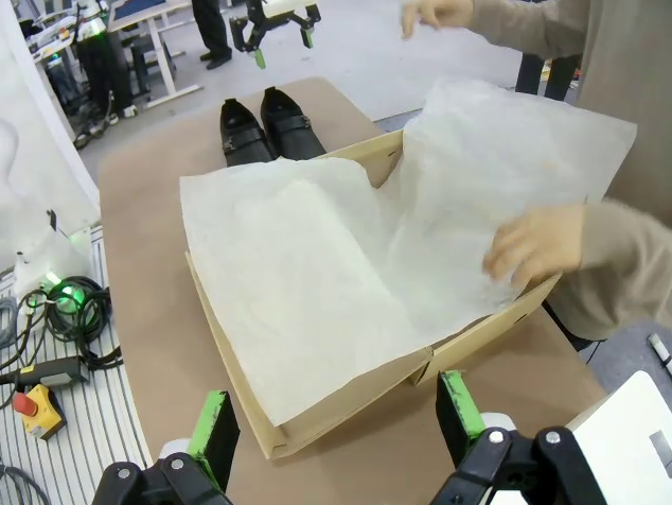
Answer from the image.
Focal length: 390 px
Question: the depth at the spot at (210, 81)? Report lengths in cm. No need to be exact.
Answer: Approximately 254 centimetres.

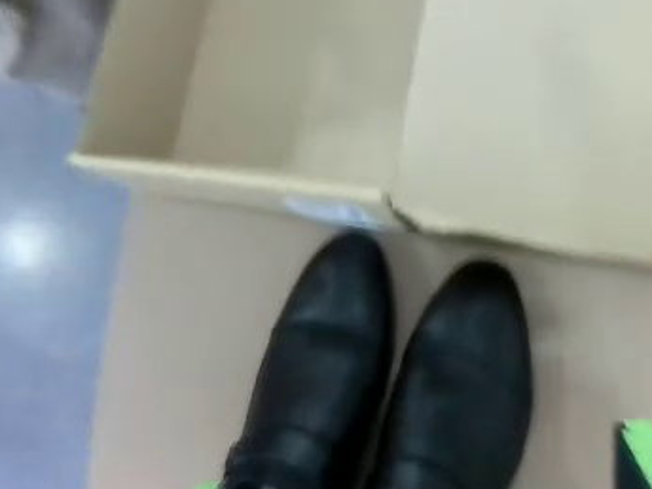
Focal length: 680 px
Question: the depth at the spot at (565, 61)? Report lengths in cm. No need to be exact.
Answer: Approximately 40 centimetres.

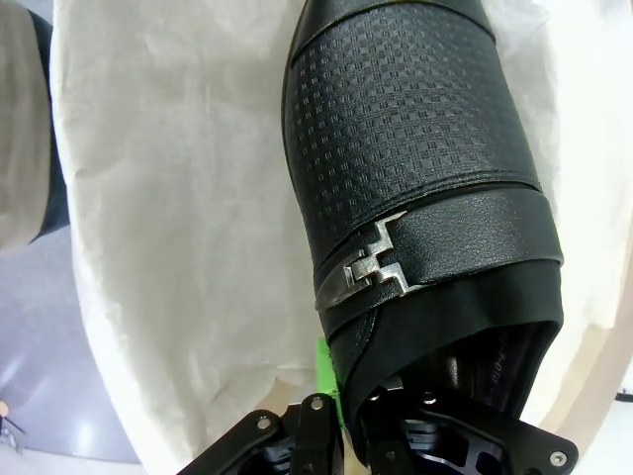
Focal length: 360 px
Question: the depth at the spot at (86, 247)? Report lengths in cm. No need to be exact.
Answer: Approximately 12 centimetres.

